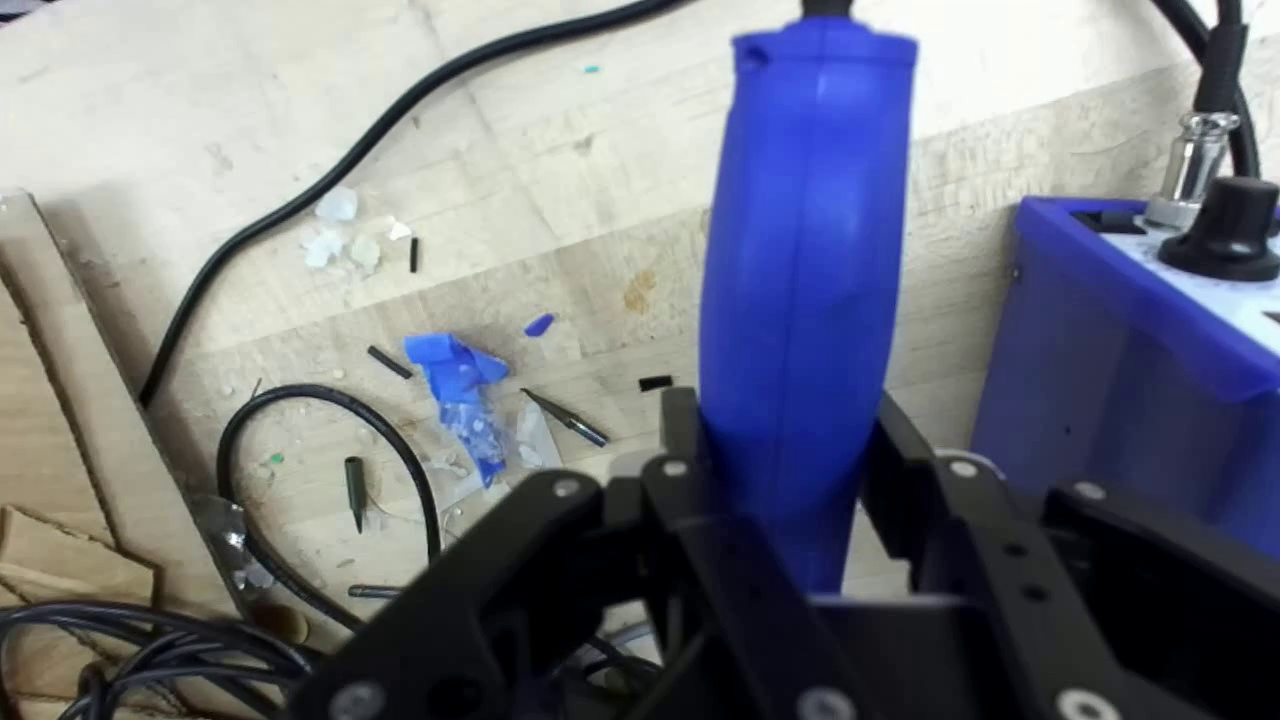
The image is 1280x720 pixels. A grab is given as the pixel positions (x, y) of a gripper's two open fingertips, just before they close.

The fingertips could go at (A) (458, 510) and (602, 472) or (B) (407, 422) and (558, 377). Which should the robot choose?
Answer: B

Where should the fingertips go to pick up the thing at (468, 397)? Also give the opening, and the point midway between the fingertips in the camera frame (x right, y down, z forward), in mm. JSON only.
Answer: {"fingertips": [[428, 413], [532, 388]], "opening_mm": 49, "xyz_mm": [-70, 17, 312]}

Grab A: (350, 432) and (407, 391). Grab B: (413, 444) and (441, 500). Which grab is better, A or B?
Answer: A

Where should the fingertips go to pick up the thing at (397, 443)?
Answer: [[383, 452], [427, 420]]

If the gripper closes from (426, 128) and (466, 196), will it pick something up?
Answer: No

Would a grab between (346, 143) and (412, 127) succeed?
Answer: No

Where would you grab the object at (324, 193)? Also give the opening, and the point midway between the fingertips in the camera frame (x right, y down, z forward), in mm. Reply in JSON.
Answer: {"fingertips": [[345, 108], [399, 177]], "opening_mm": 30, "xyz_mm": [-100, -80, 270]}

